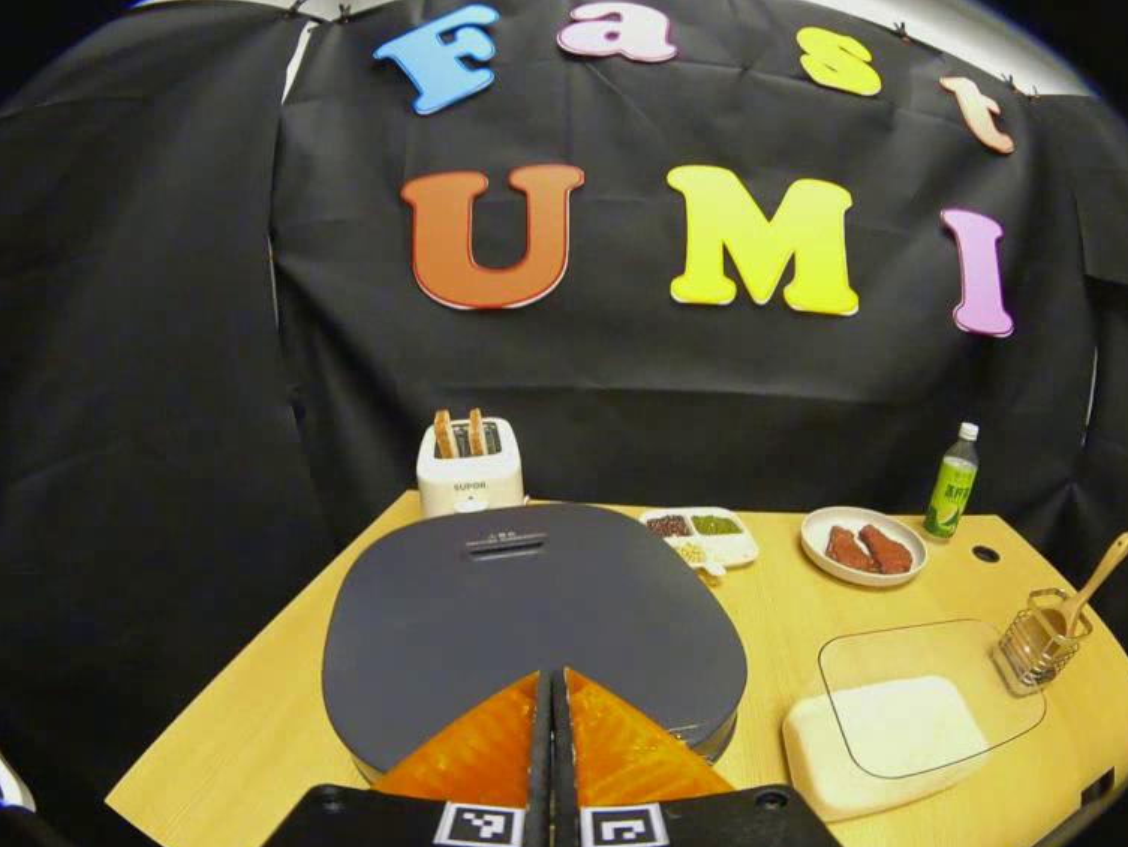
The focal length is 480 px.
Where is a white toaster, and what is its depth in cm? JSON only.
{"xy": [468, 469], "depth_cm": 54.3}
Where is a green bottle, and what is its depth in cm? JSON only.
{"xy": [950, 462], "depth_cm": 52.9}
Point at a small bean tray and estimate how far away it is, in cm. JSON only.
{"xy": [706, 529], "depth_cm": 66.2}
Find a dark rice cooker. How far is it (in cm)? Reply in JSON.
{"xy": [528, 610], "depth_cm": 21.3}
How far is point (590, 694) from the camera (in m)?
0.129
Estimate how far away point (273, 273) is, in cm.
74.0
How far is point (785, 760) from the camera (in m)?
0.282
